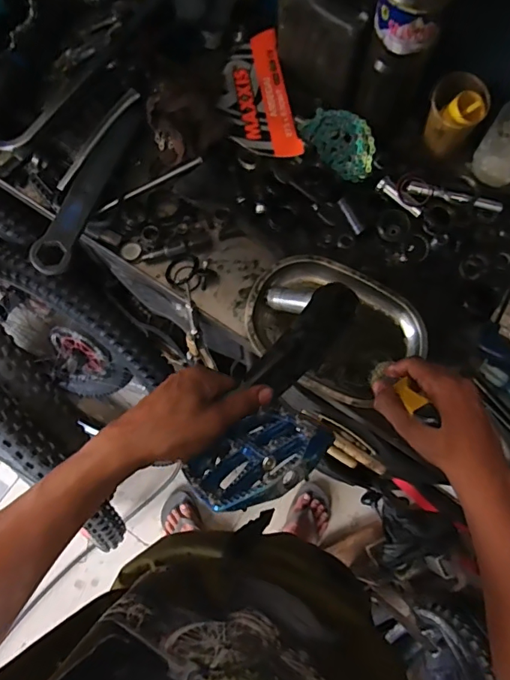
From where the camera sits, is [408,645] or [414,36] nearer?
[414,36]

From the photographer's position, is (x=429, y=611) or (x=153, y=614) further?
(x=429, y=611)

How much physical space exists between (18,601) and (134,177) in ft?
1.678

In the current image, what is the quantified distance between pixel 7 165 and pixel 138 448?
0.518 meters

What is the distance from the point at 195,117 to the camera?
0.612 meters

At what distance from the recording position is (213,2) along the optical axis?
0.631 metres

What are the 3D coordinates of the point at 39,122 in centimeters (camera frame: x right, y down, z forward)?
(-26.2, -26.4, 56.8)

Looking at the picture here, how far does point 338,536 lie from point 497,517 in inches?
39.25

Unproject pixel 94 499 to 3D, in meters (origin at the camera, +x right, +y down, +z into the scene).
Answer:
(-0.123, 0.122, 0.358)

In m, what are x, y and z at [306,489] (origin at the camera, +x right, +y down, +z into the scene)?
(0.151, 0.435, 1.365)

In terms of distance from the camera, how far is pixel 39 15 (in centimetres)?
56.8

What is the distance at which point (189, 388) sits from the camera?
385 mm

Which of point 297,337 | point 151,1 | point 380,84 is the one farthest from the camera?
point 151,1

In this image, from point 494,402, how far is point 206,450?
1.256ft

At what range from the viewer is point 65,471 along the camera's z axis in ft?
1.150

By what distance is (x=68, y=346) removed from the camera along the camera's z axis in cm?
113.5

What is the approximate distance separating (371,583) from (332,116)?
104.2 cm

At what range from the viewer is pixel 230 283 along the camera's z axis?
617 millimetres

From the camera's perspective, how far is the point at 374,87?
1.881 feet

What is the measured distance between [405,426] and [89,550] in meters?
1.182

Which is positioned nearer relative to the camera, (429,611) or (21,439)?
(21,439)

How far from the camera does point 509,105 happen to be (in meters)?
0.566

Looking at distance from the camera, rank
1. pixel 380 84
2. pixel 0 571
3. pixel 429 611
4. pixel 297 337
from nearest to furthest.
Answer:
pixel 0 571 < pixel 297 337 < pixel 380 84 < pixel 429 611
